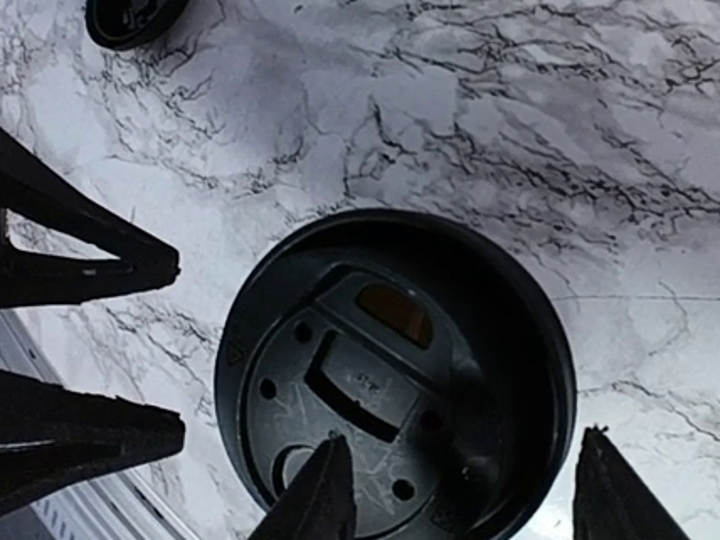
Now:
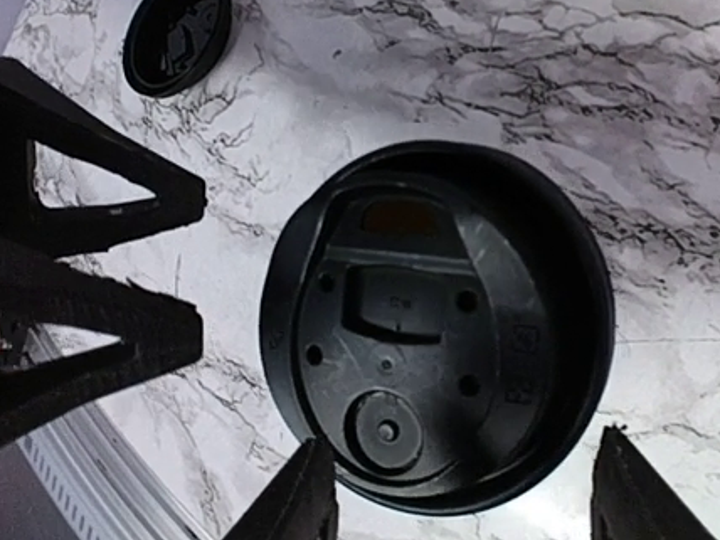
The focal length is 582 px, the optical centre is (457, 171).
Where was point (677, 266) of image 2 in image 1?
[628, 223]
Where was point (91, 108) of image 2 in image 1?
[52, 63]
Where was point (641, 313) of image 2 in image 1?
[592, 269]
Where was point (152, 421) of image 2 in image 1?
[102, 378]
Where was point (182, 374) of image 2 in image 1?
[133, 329]
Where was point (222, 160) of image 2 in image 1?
[180, 113]
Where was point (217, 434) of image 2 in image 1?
[167, 390]
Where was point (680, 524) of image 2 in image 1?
on the gripper
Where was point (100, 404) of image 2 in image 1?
[51, 362]
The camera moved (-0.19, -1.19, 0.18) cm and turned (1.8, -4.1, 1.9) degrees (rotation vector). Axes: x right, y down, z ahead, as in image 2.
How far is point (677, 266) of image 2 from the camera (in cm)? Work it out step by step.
In image 1: (628, 223)
Lens distortion: too large to triangulate
Depth by eye ~ 21.1 cm
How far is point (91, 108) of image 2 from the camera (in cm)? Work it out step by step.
In image 1: (52, 63)
Lens distortion: too large to triangulate
Depth by eye ~ 37.9 cm
